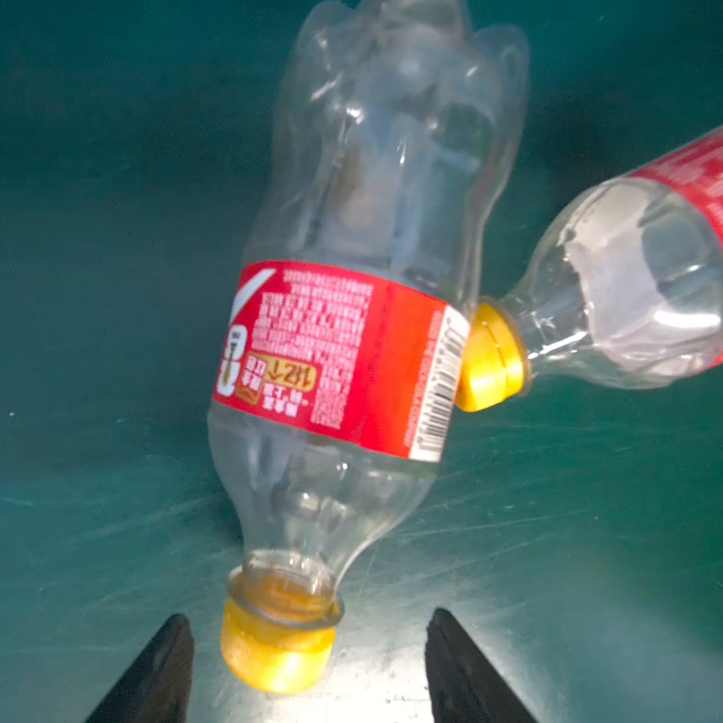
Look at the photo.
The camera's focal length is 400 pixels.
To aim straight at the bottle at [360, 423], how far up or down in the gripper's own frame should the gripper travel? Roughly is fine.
Offset is 4 centimeters up.
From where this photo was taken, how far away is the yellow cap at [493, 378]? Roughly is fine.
Roughly 12 centimeters from the viewpoint.
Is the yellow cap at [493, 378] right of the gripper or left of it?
Right, no doubt.
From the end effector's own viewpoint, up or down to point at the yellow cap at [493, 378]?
Move the hand up.
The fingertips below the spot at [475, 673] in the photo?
No.
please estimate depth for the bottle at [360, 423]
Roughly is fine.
It's about 9 centimeters away.
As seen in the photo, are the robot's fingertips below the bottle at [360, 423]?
Yes.
